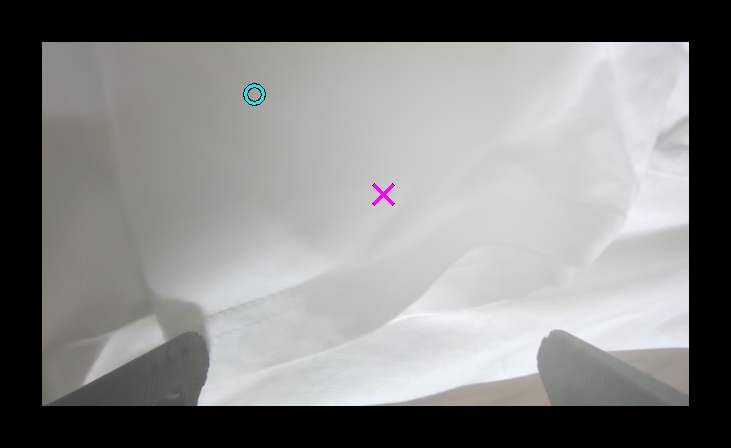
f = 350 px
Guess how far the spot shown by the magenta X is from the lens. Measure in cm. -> 11 centimetres
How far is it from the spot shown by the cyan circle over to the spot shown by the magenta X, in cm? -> 4 centimetres
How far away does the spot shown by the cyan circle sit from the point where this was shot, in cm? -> 9 centimetres
